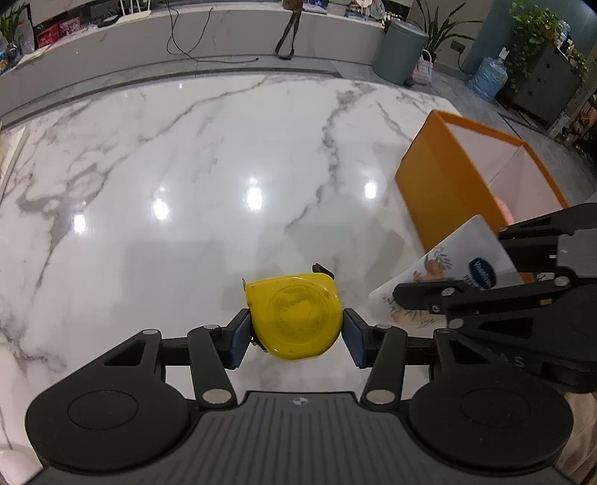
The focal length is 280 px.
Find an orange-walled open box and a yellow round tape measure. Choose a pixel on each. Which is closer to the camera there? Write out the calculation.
Orange-walled open box: at (440, 187), depth ≈ 26.7 cm
Yellow round tape measure: at (295, 317), depth ≈ 14.5 cm
Comparison: 14.5 < 26.7
Closer: yellow round tape measure
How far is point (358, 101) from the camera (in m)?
0.451
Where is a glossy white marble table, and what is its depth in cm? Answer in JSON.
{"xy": [187, 157], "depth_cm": 31.4}
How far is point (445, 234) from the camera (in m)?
0.268
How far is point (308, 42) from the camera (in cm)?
133.7
